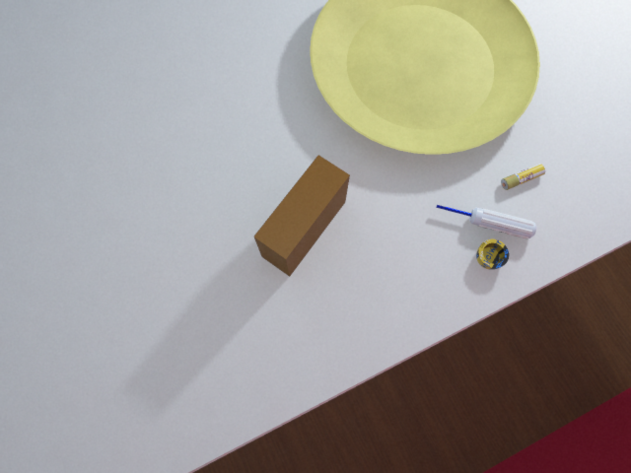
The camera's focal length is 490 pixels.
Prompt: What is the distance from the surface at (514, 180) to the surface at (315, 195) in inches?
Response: approximately 9 inches

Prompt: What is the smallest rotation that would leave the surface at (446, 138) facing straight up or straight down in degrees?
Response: approximately 27 degrees

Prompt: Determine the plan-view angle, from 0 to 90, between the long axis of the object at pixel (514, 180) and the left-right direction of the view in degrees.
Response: approximately 23 degrees

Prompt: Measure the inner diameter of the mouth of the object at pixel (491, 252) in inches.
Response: approximately 1 inch

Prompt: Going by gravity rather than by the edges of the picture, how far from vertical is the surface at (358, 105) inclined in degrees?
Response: approximately 65 degrees

